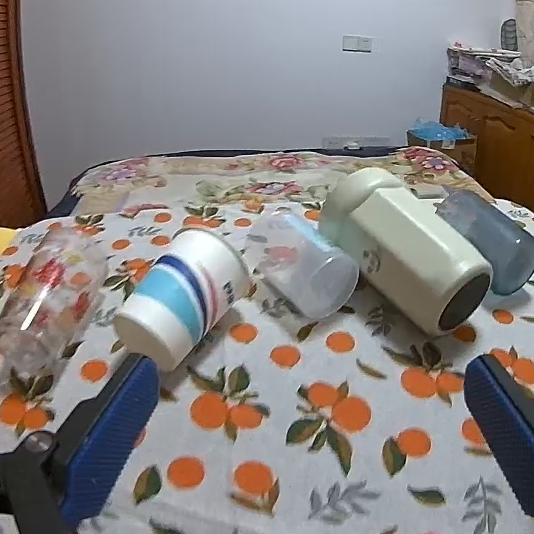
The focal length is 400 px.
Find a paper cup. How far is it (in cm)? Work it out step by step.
Position in the image: (193, 283)
Edge pixels: (147, 272), (215, 324)
Span in pixels = sqrt((215 - 147)**2 + (324 - 272)**2) = 86 px
Physical span ~ 5.6 cm
Distance from the camera = focal length * physical span / span in pixels = 400 * 5.6 / 86 = 26.0 cm
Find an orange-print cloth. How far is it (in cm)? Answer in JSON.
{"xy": [310, 491], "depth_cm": 17.8}
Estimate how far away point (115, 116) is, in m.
1.927
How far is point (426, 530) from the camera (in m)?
0.157
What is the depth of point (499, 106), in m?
1.751
